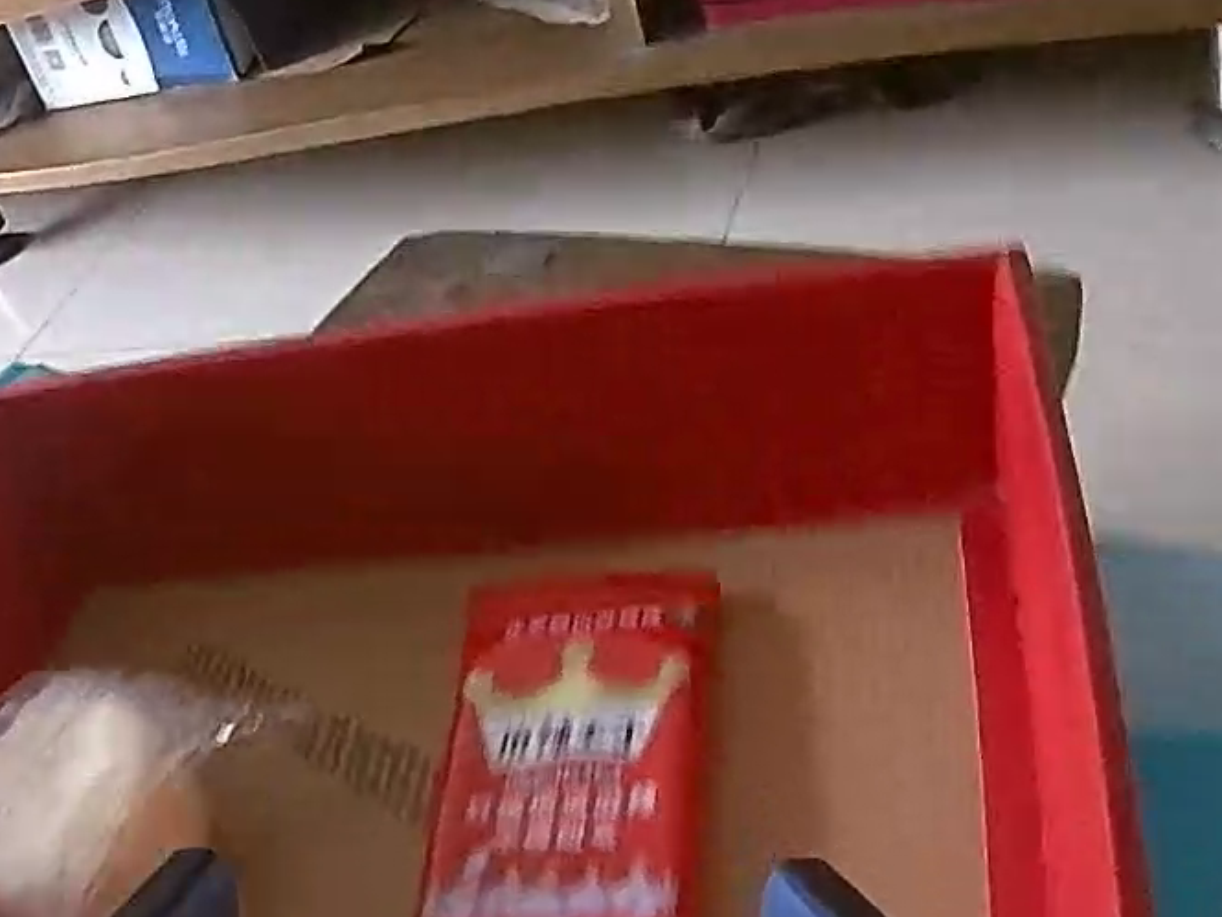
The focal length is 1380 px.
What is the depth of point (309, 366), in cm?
33.6
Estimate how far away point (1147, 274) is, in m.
0.769
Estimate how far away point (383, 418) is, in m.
0.343
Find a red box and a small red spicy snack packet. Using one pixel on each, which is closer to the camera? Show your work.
Red box: pixel (844, 388), depth: about 31.4 cm
Small red spicy snack packet: pixel (557, 884), depth: about 27.1 cm
Depths: 27.1 < 31.4
Answer: small red spicy snack packet
